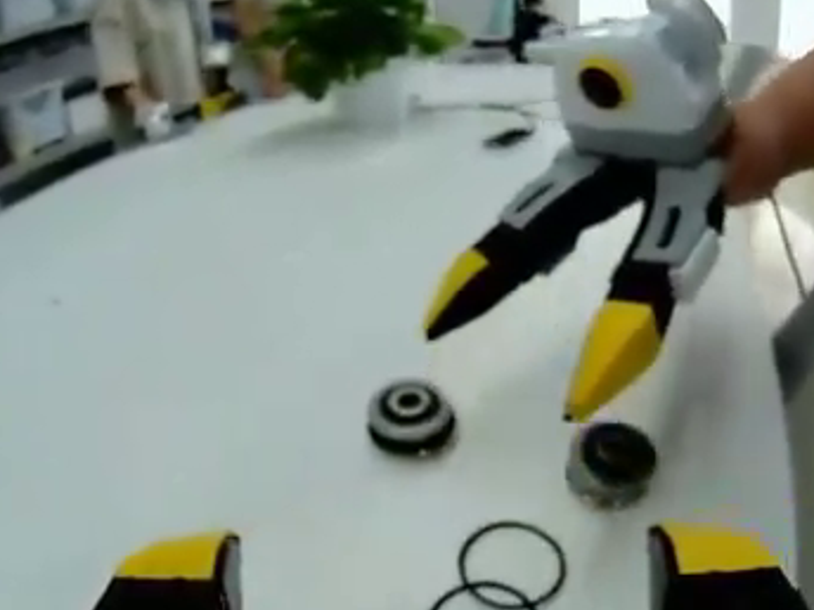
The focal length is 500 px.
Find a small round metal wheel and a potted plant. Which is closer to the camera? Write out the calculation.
Small round metal wheel: pixel (410, 419), depth ≈ 23.4 cm
Potted plant: pixel (346, 31), depth ≈ 73.3 cm
Comparison: 23.4 < 73.3
Answer: small round metal wheel
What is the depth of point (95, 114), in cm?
186.9
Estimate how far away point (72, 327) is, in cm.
34.5
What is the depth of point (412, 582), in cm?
17.9
